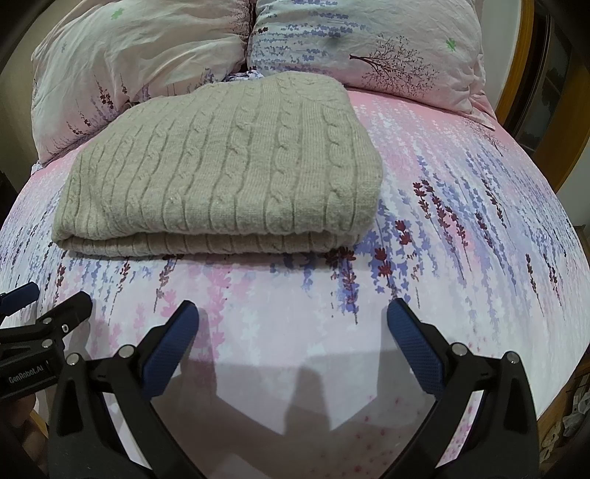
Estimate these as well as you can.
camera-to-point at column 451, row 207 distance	15.3 centimeters
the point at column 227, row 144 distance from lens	11.2 centimeters
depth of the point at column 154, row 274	11.6 centimeters
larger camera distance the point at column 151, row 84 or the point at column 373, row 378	The point at column 151, row 84
